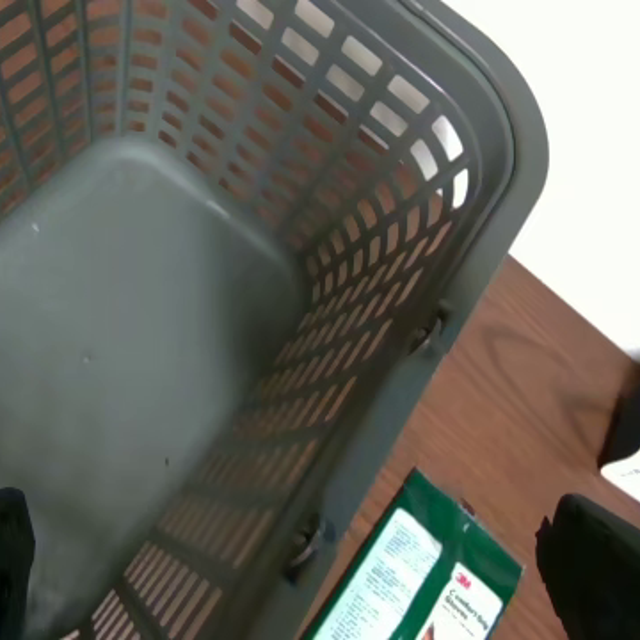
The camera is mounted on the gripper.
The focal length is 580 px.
Relative to the hand, does the grey basket @ <468, 267> fall on the left or right?
Options: right | left
right
How far is it, along the gripper's heading, from the fingertips to the grey basket @ <468, 267>?
Options: 2.4 centimetres | 16.4 centimetres | 4.5 centimetres | 8.6 centimetres
16.4 centimetres
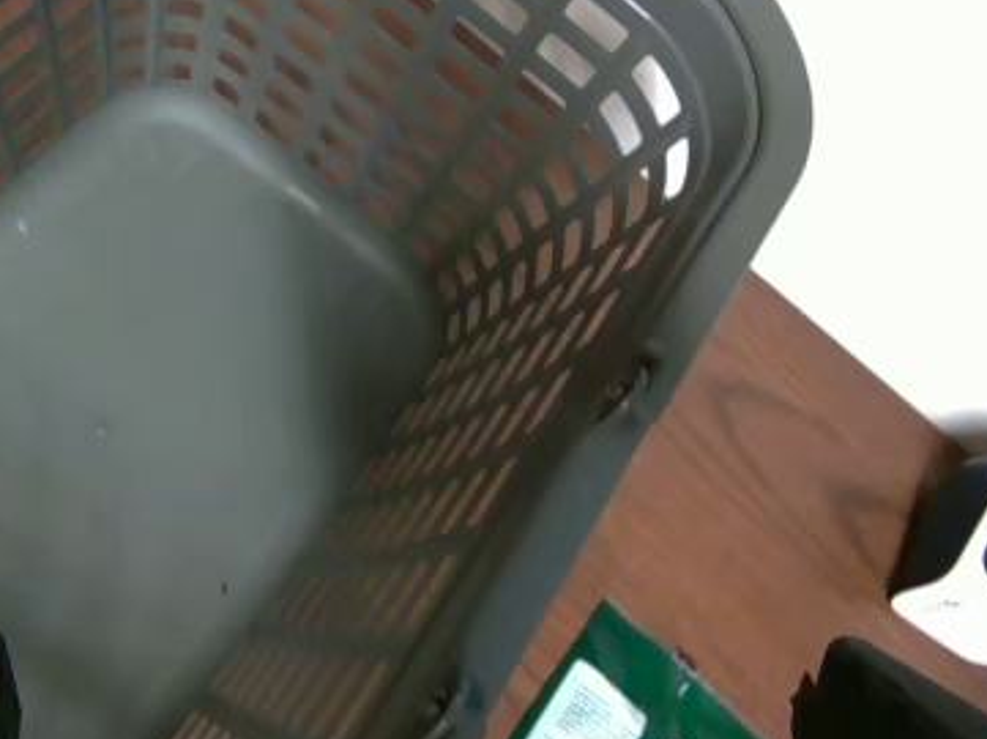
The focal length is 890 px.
Relative to the hand, does the grey basket @ <739, 124> fall on the left or right?
Options: right | left
right
How far is it, along the gripper's heading, from the fingertips to the grey basket @ <739, 124>?
Options: 42.4 centimetres | 21.4 centimetres
21.4 centimetres
